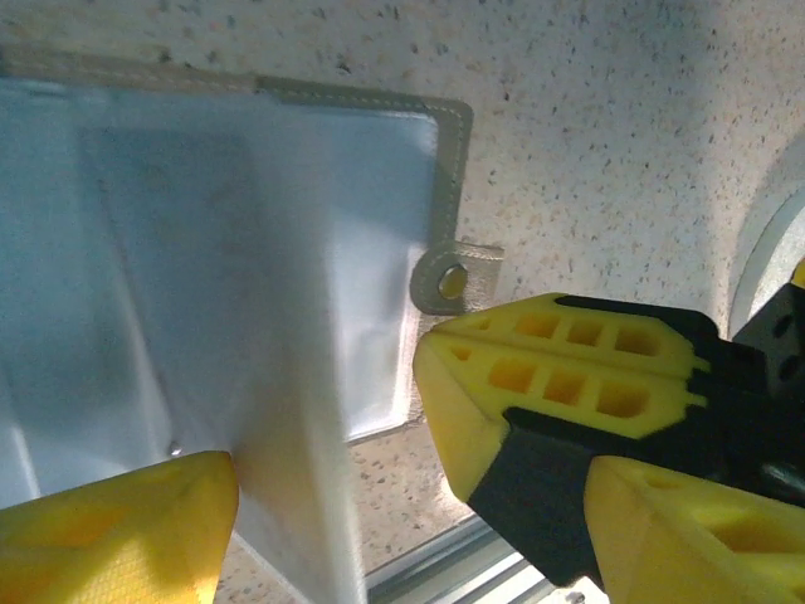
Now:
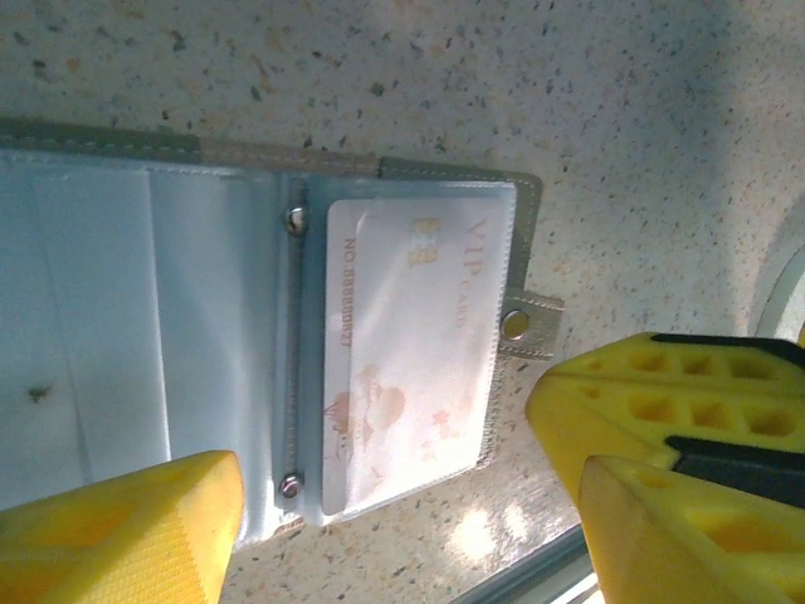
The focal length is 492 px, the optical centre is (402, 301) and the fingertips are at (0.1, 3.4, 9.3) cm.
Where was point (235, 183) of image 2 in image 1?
[57, 102]
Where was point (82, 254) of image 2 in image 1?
out of view
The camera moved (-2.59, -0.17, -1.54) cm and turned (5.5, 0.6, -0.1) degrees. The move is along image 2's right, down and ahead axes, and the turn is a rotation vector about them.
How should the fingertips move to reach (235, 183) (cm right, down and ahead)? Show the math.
Same point in image 1: (57, 102)
Lens distortion: small
Corrected for the turn = (57, 102) rotated by (-5.5, -0.6, 0.1) degrees = (61, 153)
Shift in x = 61 - 235 = -174 px
Pixels from centre = 61 - 402 = -341 px
Depth = (focal length * move right - pixels from centre * move ahead) / shift = (492 * (-2.59) - (-341) * (-1.54)) / (-174) = (-1274.28 - 525.14) / (-174) = -1799.42 / (-174) = 10.3 cm
Right of the camera = (x - centre x) * depth / focal length = (235 - 402) * 10.3 / 492 = -3.5 cm
Down from the camera = (y - centre y) * depth / focal length = (183 - 301) * 10.3 / 492 = -2.5 cm
Offset = (right, down, depth) - fingertips = (-3.5, -2.5, 10.3) - (0.1, 3.4, 9.3) = (-3.6, -5.9, 1.0) cm
Would closing now pinch that exact spot? no
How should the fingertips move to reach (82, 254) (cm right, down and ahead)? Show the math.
Same point in image 1: out of view, so can't triangulate
Depth ~ 8.8 cm
Right of the camera = (x - centre x) * depth / focal length = (82 - 402) * 8.8 / 492 = -5.7 cm
Down from the camera = (y - centre y) * depth / focal length = (254 - 301) * 8.8 / 492 = -0.8 cm
Offset = (right, down, depth) - fingertips = (-5.7, -0.8, 8.8) - (0.1, 3.4, 9.3) = (-5.8, -4.2, -0.5) cm
Would closing now pinch that exact spot? no
